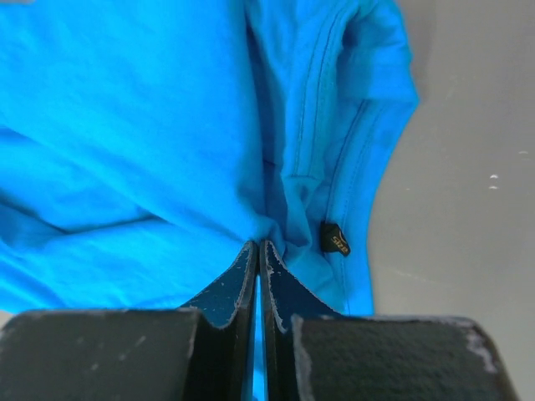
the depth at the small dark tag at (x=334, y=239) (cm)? 17.1 cm
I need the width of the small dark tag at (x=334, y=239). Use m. 0.013 m
